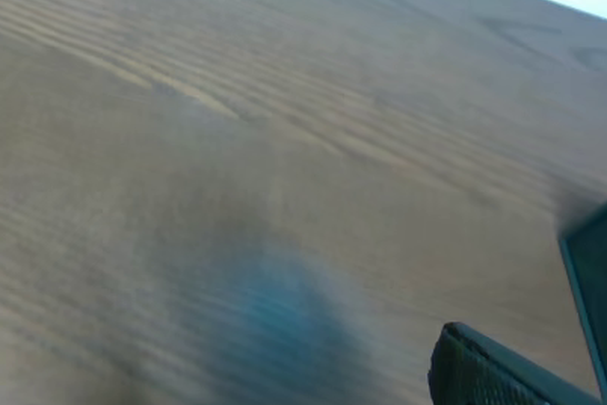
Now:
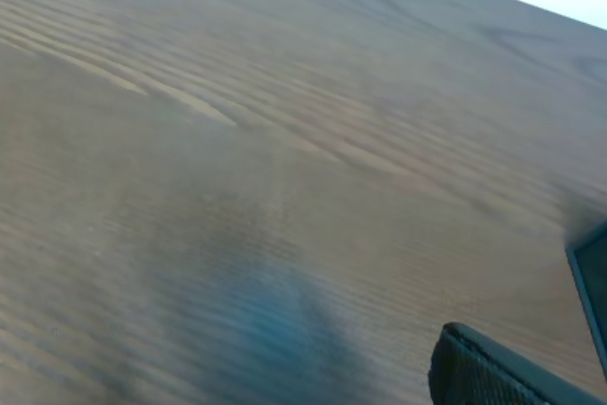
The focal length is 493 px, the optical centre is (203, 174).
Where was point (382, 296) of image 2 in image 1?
[378, 282]
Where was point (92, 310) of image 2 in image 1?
[101, 295]
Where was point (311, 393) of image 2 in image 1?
[309, 373]
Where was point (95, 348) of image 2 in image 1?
[104, 330]
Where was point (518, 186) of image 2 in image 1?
[513, 176]
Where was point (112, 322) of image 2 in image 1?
[119, 306]
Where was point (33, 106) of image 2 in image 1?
[42, 99]
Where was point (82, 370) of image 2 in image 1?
[91, 351]
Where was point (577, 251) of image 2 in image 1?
[569, 239]
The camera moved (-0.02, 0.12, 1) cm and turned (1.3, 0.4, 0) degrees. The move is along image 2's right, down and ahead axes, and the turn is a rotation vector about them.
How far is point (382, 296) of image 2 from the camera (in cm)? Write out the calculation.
In image 1: (378, 282)
Lens distortion: small
Without the rotation = (378, 282) rotated by (-1.3, -0.4, 0) degrees = (375, 294)
Parallax in x = 375 − 382 = -7 px, too small to triangulate
Estimated depth ≈ 25.8 cm
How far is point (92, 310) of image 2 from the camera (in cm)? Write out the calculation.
In image 1: (101, 295)
Lens distortion: small
Without the rotation = (101, 295) rotated by (-1.3, -0.4, 0) degrees = (97, 307)
Parallax in x = 97 − 92 = 5 px, too small to triangulate
Estimated depth ≈ 22.3 cm
